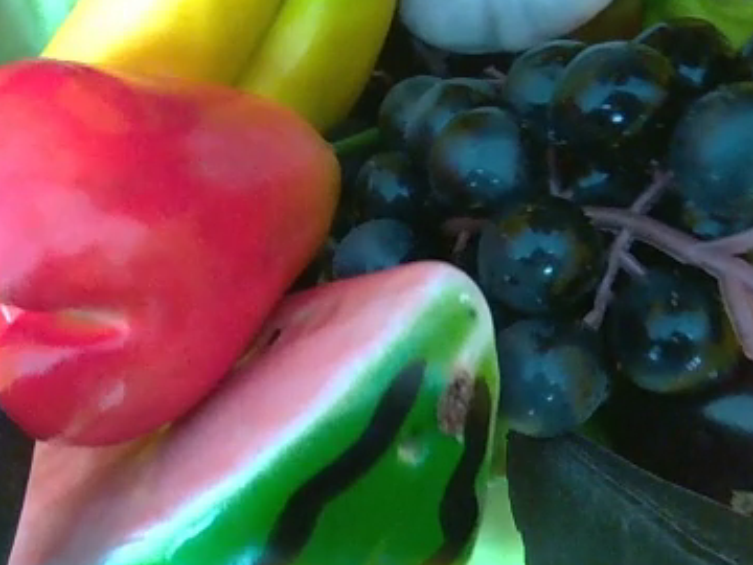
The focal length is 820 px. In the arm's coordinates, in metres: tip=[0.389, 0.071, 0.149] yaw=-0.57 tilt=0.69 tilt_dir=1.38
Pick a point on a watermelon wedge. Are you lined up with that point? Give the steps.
Watermelon wedge: pixel (272, 543)
Spot straight below the gripper: (266, 420)
Gap right in the picture ≈ 0.014 m
Gap up in the picture ≈ -0.002 m
Picture right, in the arm's axes = (cos(yaw), sin(yaw)) = (cos(-0.57), sin(-0.57)) = (0.842, -0.540)
Picture up, in the arm's axes = (-sin(yaw), cos(yaw)) = (0.540, 0.842)
Move = gap right * picture right + gap up * picture up = 0.014 * (0.842, -0.540) + (-0.002) * (0.540, 0.842) = (0.011, -0.009) m
Target = tip + move = (0.389, 0.071) + (0.011, -0.009) = (0.400, 0.062) m
Distance to move = sqrt(0.011^2 + (-0.009)^2) = 0.014 m
Lined up (within 0.02 m)? 0.014 < 0.02, so yes
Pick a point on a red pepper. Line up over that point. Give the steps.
Red pepper: pixel (124, 222)
Spot straight below the gripper: (266, 420)
Gap right in the picture ≈ -0.010 m
Gap up in the picture ≈ 0.040 m
Picture right, in the arm's axes = (cos(yaw), sin(yaw)) = (cos(-0.57), sin(-0.57)) = (0.842, -0.540)
Picture up, in the arm's axes = (-sin(yaw), cos(yaw)) = (0.540, 0.842)
Move = gap right * picture right + gap up * picture up = -0.010 * (0.842, -0.540) + 0.040 * (0.540, 0.842) = (0.013, 0.039) m
Target = tip + move = (0.389, 0.071) + (0.013, 0.039) = (0.402, 0.110) m
Distance to move = sqrt(0.013^2 + 0.039^2) = 0.041 m
Lined up before the move (within 0.02 m)? 0.041 >= 0.02, so no
